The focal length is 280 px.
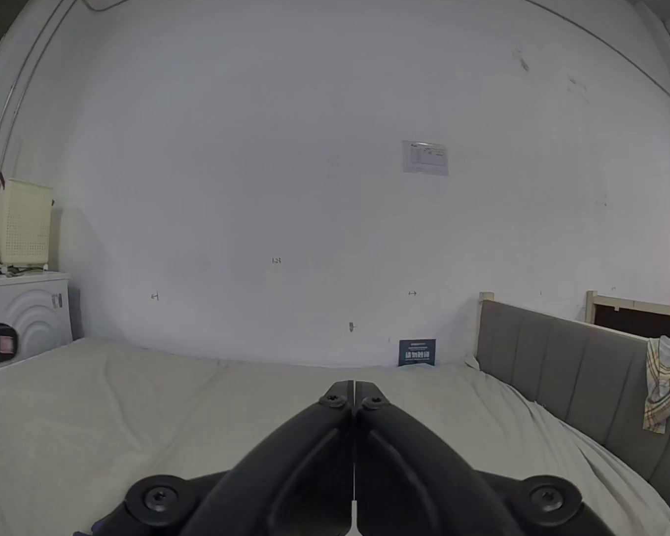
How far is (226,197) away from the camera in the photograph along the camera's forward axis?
122.1 cm

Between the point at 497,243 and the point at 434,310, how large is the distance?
0.469 metres

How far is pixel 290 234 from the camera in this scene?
122.4 centimetres

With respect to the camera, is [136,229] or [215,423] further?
[136,229]

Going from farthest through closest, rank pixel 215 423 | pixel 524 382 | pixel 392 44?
pixel 392 44 → pixel 524 382 → pixel 215 423

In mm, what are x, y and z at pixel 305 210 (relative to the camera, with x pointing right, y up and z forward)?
(-130, 253, 1223)

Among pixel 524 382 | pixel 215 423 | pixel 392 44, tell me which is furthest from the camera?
pixel 392 44

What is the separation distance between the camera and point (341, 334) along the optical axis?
4.024 ft

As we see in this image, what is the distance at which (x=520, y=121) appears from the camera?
4.000 ft

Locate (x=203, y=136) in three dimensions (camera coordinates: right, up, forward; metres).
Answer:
(-0.669, 0.655, 1.214)

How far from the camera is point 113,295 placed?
1.225 metres

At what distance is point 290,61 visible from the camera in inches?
47.45

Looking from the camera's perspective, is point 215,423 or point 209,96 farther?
point 209,96

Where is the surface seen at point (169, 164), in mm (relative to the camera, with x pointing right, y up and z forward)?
(-854, 523, 1217)

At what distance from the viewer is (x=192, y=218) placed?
4.008 ft

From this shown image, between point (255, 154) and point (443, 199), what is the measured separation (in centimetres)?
91.0

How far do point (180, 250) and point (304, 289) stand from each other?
633 millimetres

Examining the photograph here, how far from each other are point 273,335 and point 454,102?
1477 mm

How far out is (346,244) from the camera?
1225mm

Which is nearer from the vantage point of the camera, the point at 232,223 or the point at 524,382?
the point at 524,382

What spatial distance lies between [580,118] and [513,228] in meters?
1.100

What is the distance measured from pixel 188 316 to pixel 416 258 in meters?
1.107

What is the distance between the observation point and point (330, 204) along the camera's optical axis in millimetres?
1223
